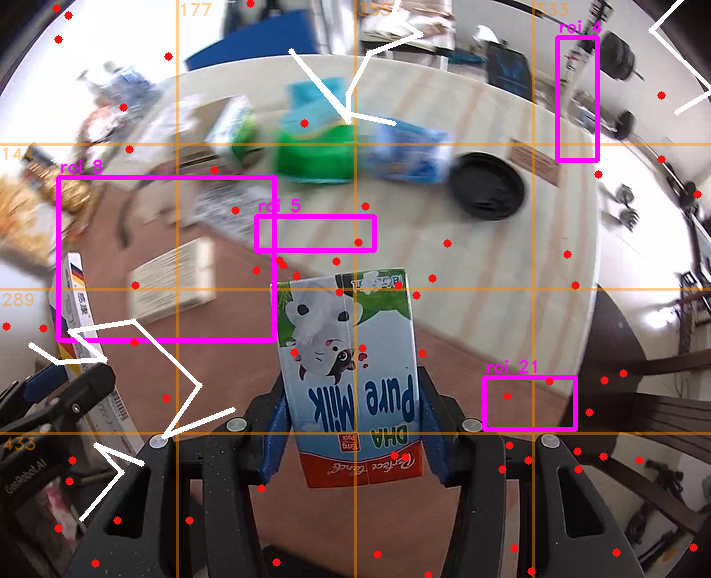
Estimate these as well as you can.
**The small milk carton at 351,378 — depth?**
Approx. 92 mm.

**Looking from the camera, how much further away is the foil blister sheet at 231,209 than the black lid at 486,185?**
Approx. 48 mm.

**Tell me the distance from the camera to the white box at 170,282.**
Approx. 262 mm.

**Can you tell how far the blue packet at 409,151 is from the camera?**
Approx. 243 mm.

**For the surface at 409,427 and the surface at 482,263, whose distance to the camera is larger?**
The surface at 482,263.

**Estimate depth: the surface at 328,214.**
Approx. 269 mm.

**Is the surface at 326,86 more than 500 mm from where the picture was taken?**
No.

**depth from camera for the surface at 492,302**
Approx. 228 mm.

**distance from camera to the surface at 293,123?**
Approx. 255 mm.

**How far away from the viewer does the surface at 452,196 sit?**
Approx. 253 mm.

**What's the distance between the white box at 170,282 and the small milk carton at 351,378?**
Approx. 271 mm.

